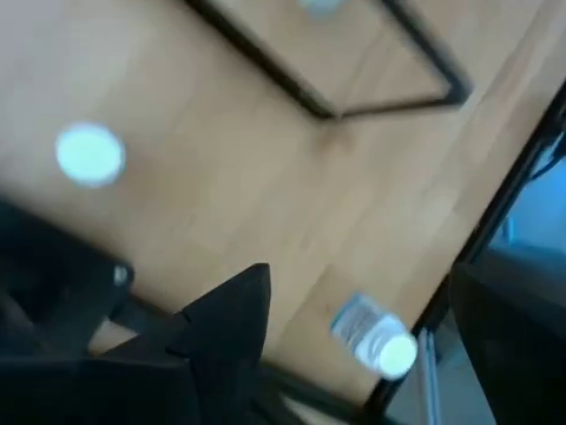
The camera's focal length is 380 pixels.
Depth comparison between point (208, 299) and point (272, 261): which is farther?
point (272, 261)
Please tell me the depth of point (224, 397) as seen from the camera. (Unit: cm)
7.3
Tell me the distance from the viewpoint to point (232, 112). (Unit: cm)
31.9
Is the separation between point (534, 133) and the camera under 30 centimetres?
nope
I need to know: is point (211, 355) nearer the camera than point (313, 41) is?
yep
